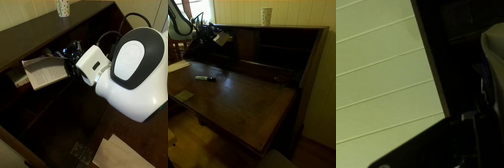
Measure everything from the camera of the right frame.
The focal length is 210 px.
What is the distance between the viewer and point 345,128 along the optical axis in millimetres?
545

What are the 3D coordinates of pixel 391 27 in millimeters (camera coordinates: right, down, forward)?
(-69, -140, 526)

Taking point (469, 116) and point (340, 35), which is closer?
point (469, 116)

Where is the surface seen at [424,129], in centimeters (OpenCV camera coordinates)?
(1.1, 10.8, 50.4)

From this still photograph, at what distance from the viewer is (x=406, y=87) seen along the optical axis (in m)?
0.52

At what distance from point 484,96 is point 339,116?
0.47 meters

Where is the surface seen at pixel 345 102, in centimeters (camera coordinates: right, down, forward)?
(-18.1, 4.5, 54.7)

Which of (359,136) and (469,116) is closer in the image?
(469,116)

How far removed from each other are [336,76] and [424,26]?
1.324 ft

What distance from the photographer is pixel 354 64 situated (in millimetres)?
544

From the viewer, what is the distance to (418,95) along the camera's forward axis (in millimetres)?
507

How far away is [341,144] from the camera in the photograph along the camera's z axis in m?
0.55

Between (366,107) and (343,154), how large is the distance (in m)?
0.13

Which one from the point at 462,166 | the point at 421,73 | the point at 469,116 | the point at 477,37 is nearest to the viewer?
the point at 462,166

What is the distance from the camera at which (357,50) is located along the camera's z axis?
543 mm

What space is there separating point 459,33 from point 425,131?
0.14m

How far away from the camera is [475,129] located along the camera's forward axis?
0.344 feet

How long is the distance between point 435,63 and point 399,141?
0.35m

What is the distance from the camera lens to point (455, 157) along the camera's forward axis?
12.1 cm

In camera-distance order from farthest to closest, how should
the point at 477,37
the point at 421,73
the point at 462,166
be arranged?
the point at 421,73
the point at 477,37
the point at 462,166

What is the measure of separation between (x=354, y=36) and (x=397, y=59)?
0.13m

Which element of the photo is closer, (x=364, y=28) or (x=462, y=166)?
(x=462, y=166)

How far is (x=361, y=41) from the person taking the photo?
1.778 ft
